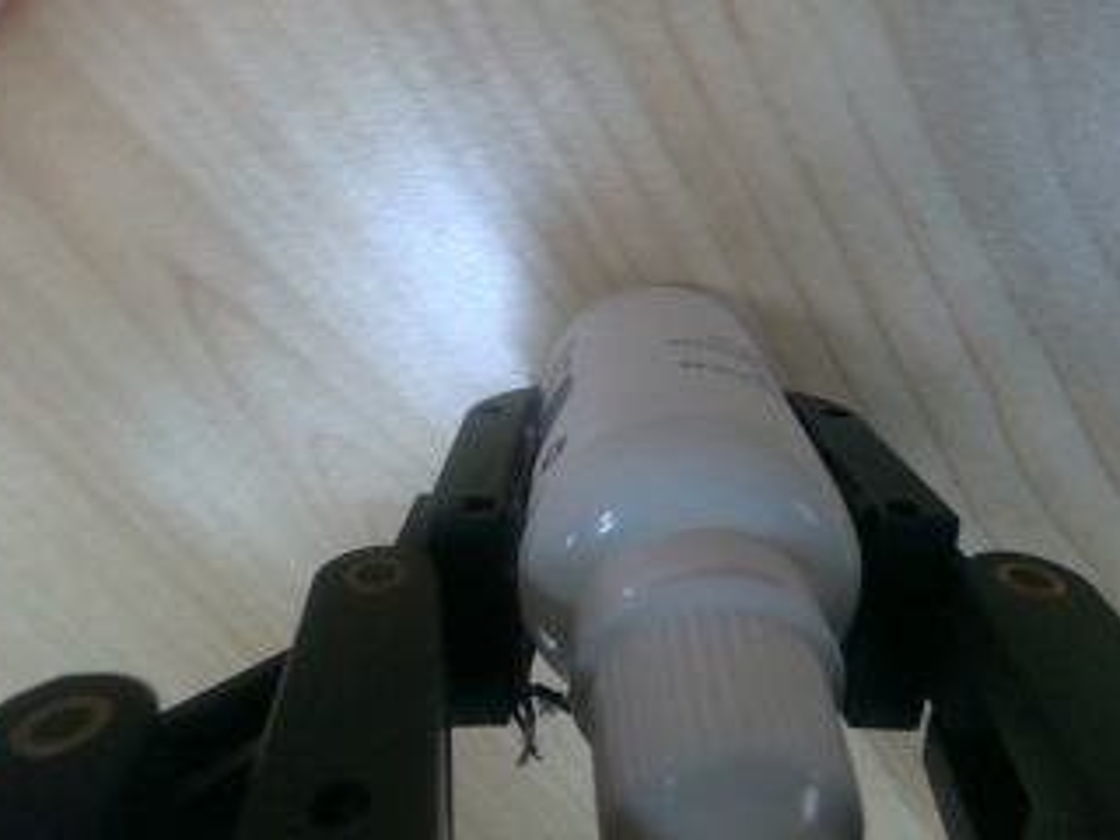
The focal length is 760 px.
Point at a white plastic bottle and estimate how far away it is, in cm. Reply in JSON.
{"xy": [691, 547], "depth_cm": 6.4}
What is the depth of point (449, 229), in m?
0.109
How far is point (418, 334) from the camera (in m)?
0.117
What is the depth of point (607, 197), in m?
0.105
